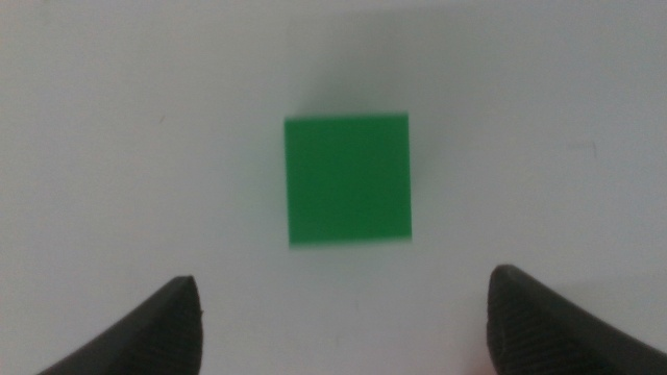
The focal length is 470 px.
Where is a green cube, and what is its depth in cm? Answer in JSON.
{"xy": [346, 151], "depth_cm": 18.4}
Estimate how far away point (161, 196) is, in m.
0.23
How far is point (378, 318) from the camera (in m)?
0.24
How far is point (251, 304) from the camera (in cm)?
23.5
